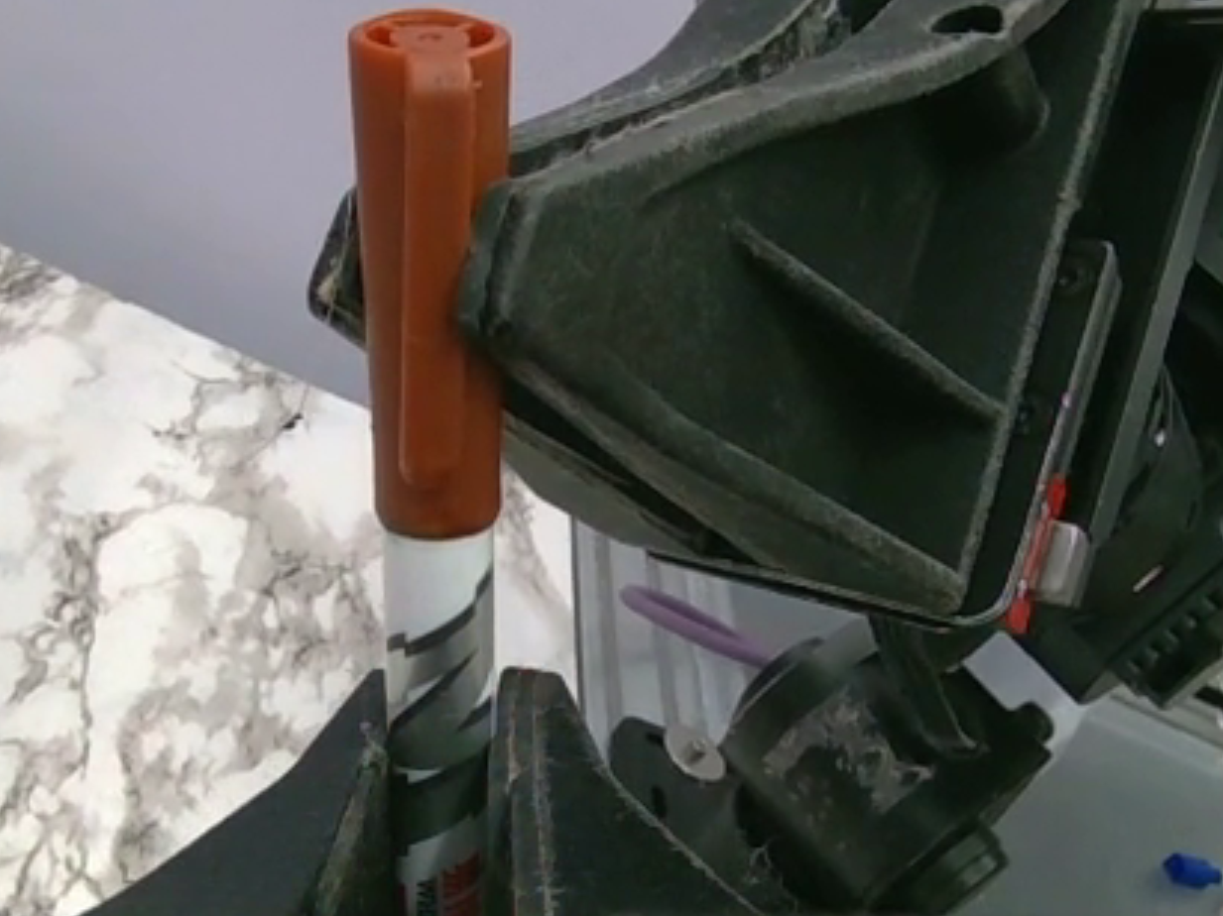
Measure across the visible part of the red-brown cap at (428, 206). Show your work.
Real size ≈ 4.2 cm
Opposite edges: (428, 10), (428, 536)
Apparent size = 536 - 10 = 526 px
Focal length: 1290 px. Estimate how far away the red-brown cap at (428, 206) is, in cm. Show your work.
Distance from the camera = focal length * real size / apparent size = 1290 * 4.2 / 526 = 10.3 cm
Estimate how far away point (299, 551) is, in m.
0.524
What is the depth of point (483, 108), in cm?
9.7
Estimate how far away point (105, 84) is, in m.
0.580
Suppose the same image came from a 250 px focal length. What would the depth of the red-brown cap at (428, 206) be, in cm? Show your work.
Distance from the camera = focal length * real size / apparent size = 250 * 4.2 / 526 = 2.0 cm
